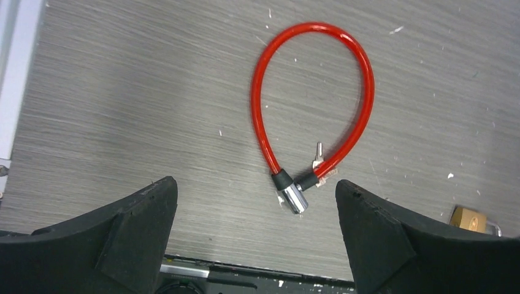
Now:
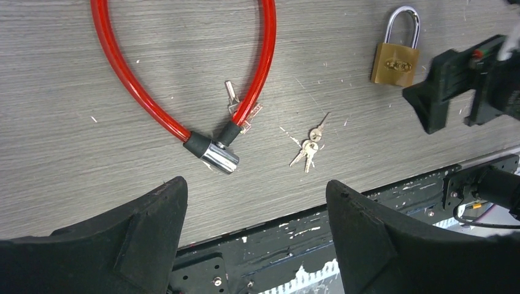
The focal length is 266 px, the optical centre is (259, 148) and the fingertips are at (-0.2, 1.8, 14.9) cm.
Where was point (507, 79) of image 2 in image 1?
out of view
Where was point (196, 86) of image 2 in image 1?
[296, 138]
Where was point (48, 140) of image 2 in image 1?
[185, 135]
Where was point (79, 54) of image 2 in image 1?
[233, 88]
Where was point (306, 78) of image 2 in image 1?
[378, 163]
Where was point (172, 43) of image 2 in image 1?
[294, 103]
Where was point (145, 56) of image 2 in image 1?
[272, 104]
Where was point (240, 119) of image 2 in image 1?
[320, 174]
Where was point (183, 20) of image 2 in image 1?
[307, 91]
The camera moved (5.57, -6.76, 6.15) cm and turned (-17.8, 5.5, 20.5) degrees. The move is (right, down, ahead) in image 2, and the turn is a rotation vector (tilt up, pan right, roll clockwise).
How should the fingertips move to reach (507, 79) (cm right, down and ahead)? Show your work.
In image 1: out of view, so can't triangulate
Depth by eye: about 24.3 cm
Right of the camera: about 22.9 cm
Down from the camera: about -6.4 cm
From the fingertips = (right, down, depth) - fingertips = (22.9, -6.4, 24.3) - (-0.2, 1.8, 14.9) = (23.1, -8.2, 9.4) cm
Between the fingers? no
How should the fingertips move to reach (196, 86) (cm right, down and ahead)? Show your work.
In image 1: (296, 138)
Lens distortion: small
Without the rotation = (296, 138) rotated by (17.8, -5.5, -20.5) degrees = (251, 45)
Parallax in x = 251 - 196 = 55 px
Pixels from centre = 251 - 259 = -8 px
Depth = (focal length * move right - pixels from centre * move ahead) / parallax = (266 * 5.57 - (-8) * 6.15) / 55 = (1481.62 - (-49.2)) / 55 = 1530.82 / 55 = 27.8 cm
Right of the camera = (x - centre x) * depth / focal length = (196 - 259) * 27.8 / 266 = -6.6 cm
Down from the camera = (y - centre y) * depth / focal length = (86 - 148) * 27.8 / 266 = -6.5 cm
From the fingertips = (right, down, depth) - fingertips = (-6.6, -6.5, 27.8) - (-0.2, 1.8, 14.9) = (-6.4, -8.3, 12.9) cm
Between the fingers? no
